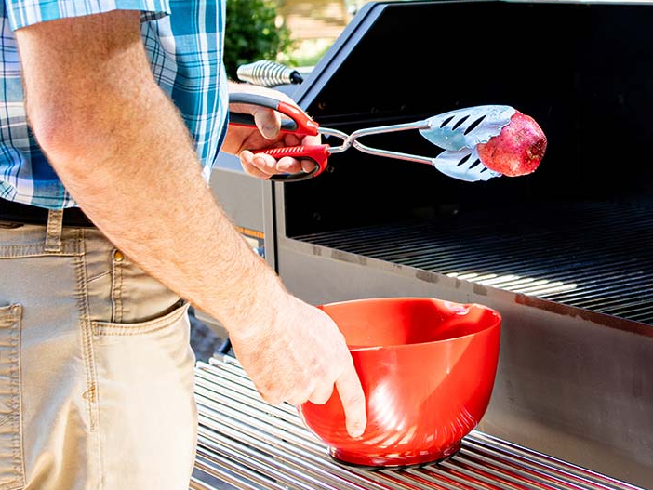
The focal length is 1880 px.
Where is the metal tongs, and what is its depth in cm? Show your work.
Position in the image: (433, 129)
Opposite edges: (231, 123), (494, 136)
Size in the image = √((494 − 231)² + (136 − 123)²) = 263 px
True size ≈ 26.3 cm
Distance = focal length × true size / size in the image = 1880 × 26.3 / 263 = 188.0 cm
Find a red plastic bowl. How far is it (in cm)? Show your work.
Position in the image: (410, 377)
Opposite edges: (341, 460), (475, 306)
Size in the image = √((475 − 341)² + (460 − 306)²) = 204 px
True size ≈ 19.0 cm
Distance = focal length × true size / size in the image = 1880 × 19.0 / 204 = 175.1 cm
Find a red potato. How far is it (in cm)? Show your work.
Position in the image: (514, 147)
Opposite edges: (486, 165), (541, 129)
Size in the image = √((541 − 486)² + (165 − 129)²) = 66 px
True size ≈ 6.3 cm
Distance = focal length × true size / size in the image = 1880 × 6.3 / 66 = 179.5 cm
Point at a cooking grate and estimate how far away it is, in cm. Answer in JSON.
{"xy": [544, 253], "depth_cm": 208.6}
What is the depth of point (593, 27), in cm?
241.5
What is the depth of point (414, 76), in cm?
222.3
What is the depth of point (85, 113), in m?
1.448
